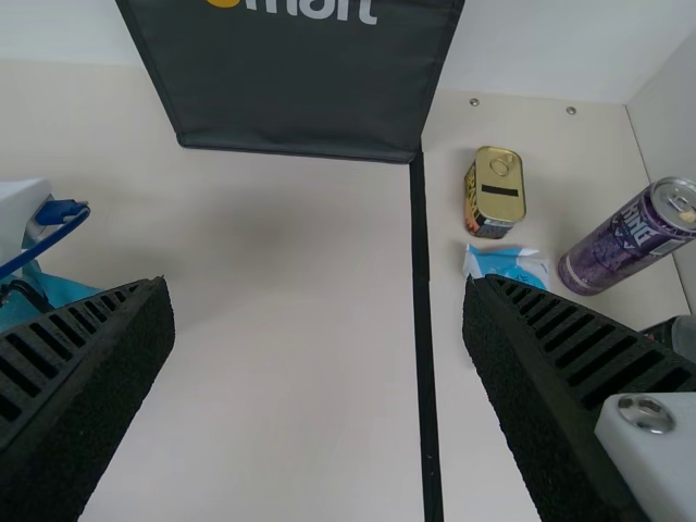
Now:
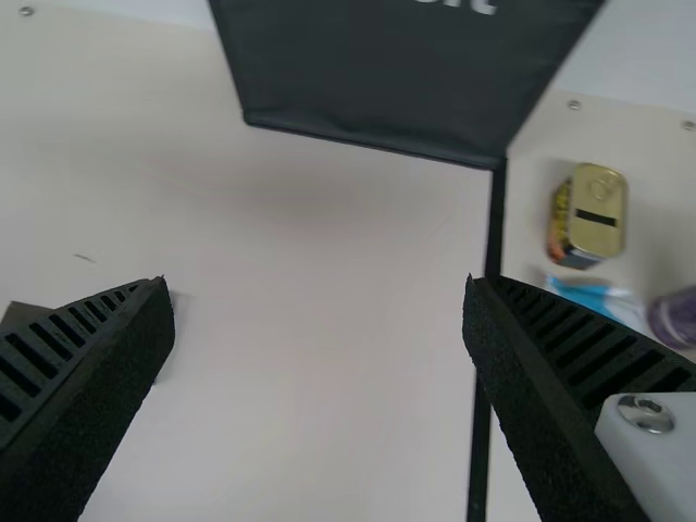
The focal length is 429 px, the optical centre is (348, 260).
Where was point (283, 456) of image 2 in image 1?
[247, 440]
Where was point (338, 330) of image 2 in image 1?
[286, 318]
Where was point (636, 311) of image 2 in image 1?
[543, 264]
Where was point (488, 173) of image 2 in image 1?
[407, 166]
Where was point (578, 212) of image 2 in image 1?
[483, 187]
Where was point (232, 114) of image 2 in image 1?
[168, 139]
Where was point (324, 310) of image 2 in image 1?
[271, 303]
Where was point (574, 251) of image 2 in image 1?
[486, 221]
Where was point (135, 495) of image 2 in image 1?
[105, 500]
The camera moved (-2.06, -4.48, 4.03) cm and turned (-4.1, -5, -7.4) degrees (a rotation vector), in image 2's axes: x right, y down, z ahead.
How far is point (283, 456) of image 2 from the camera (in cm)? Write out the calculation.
In image 1: (247, 440)
Lens distortion: small
With the camera's turn undone = (247, 440) rotated by (4.1, 5, 7.4) degrees = (268, 391)
Parallax in y = 391 - 456 = -65 px
Pixels from centre = 391 - 260 = 131 px
Depth = (focal length * move down - pixels from centre * move ahead) / parallax = (429 * (-4.48) - 131 * 4.03) / (-65) = (-1921.92 - 527.93) / (-65) = -2449.85 / (-65) = 37.7 cm
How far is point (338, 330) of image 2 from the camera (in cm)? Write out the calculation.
In image 1: (286, 318)
Lens distortion: small
With the camera's turn undone = (286, 318) rotated by (4.1, 5, 7.4) degrees = (319, 281)
Parallax in y = 281 - 330 = -49 px
Pixels from centre = 281 - 260 = 21 px
Depth = (focal length * move down - pixels from centre * move ahead) / parallax = (429 * (-4.48) - 21 * 4.03) / (-49) = (-1921.92 - 84.63) / (-49) = -2006.55 / (-49) = 40.9 cm
